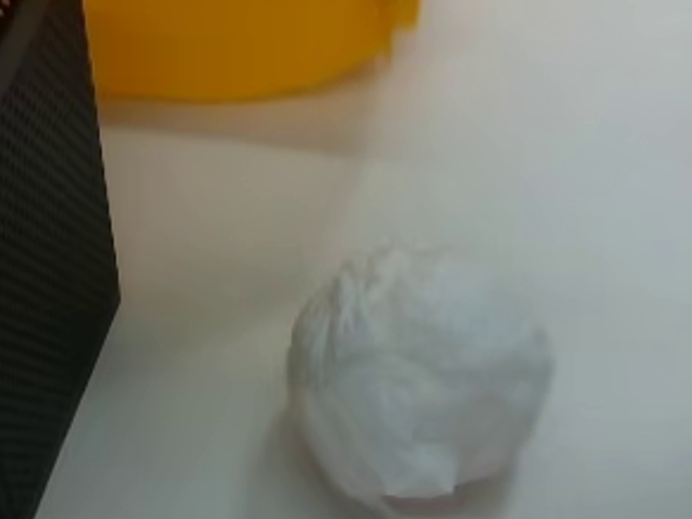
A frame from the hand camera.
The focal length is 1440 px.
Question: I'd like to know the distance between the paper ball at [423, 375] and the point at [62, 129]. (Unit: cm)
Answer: 8.1

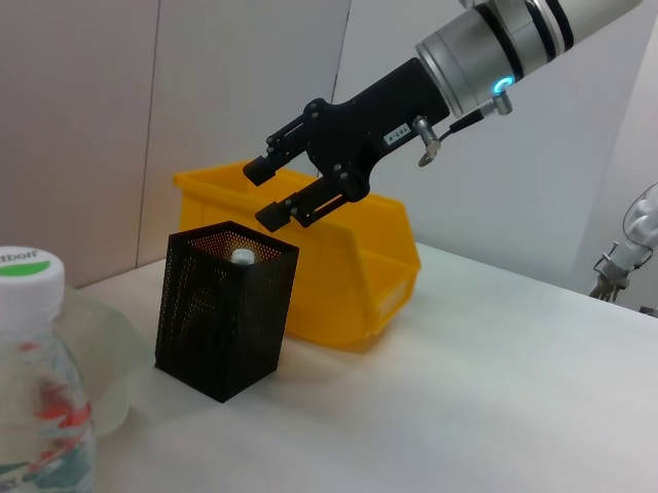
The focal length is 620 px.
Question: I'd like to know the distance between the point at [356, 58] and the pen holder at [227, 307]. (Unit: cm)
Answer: 60.6

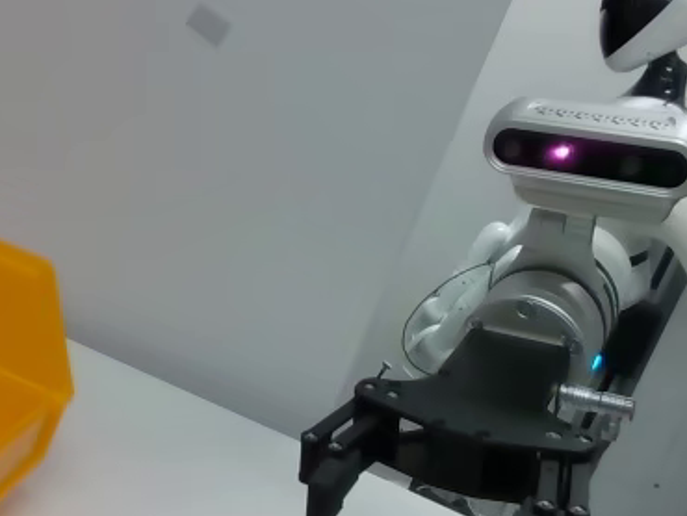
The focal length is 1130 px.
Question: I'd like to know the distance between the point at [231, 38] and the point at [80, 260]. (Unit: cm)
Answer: 21.2

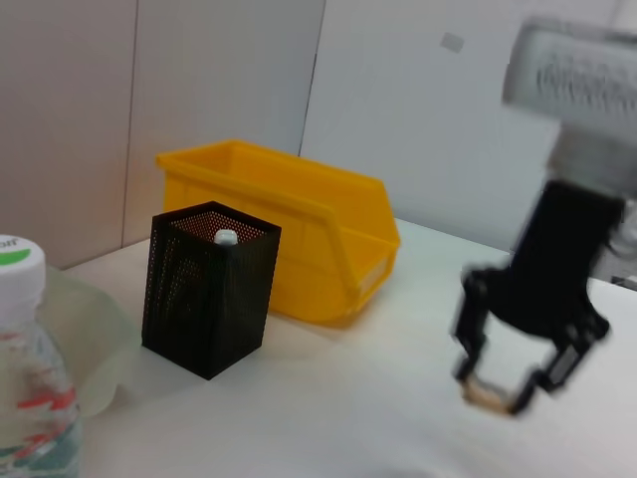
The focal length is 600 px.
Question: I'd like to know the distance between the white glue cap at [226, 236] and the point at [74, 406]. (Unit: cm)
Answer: 21.3

